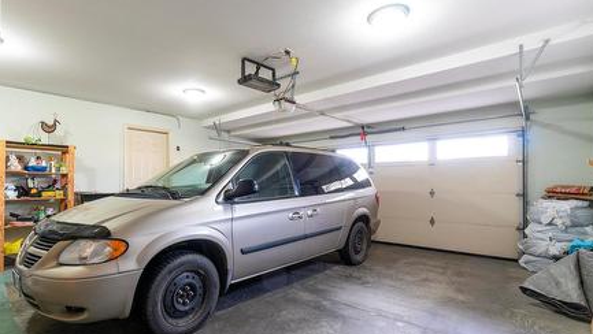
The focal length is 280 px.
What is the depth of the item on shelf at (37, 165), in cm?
413.5
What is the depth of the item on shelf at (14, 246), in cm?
394.3
